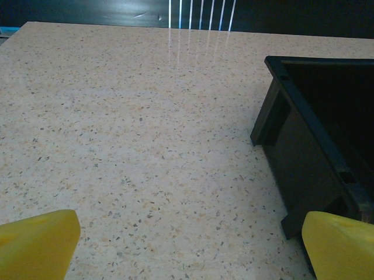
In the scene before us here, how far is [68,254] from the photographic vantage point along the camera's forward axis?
0.285 ft

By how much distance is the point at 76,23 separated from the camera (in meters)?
0.41

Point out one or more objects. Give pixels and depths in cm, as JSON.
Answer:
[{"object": "black bin", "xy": [318, 146], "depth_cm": 13.0}]

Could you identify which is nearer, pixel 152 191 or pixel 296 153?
pixel 296 153

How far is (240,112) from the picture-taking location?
26.6 cm

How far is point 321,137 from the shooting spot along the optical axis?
13.3 centimetres

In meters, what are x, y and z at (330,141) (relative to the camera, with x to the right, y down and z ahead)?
(0.084, 0.001, 0.131)

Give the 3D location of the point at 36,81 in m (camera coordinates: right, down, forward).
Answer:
(-0.189, -0.072, 0.282)

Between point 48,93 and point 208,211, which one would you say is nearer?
point 208,211

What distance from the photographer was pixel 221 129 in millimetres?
245

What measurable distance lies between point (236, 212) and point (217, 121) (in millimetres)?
107

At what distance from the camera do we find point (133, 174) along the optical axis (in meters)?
0.20

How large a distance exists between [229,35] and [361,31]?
0.862ft

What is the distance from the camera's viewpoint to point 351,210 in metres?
0.11

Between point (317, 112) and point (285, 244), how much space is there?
14.3 cm

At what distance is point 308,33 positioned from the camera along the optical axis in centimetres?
43.6

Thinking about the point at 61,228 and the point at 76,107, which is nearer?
the point at 61,228

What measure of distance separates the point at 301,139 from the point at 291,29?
0.36 meters
